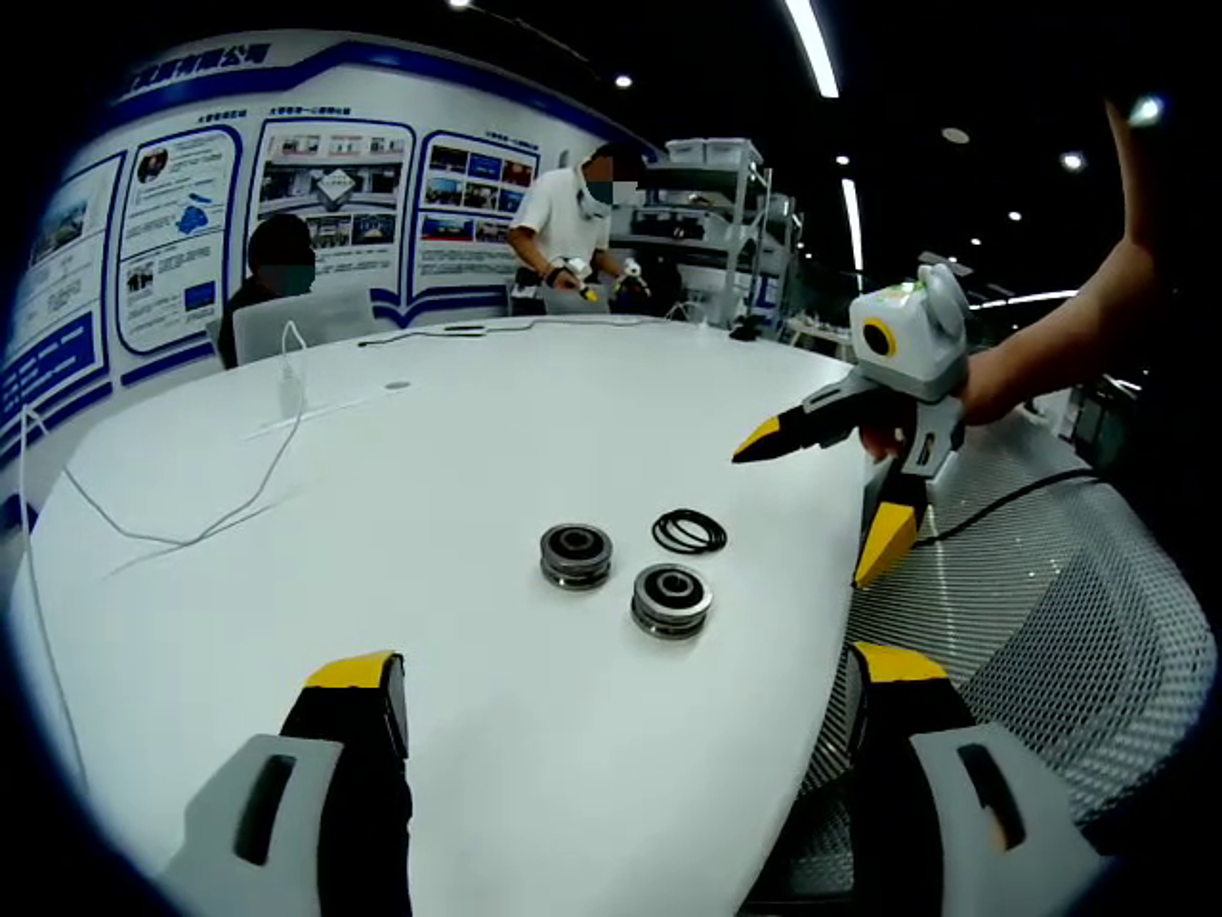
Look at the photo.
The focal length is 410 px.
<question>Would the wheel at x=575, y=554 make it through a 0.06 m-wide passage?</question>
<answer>Yes</answer>
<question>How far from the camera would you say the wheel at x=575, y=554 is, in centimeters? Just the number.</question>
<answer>22.3</answer>
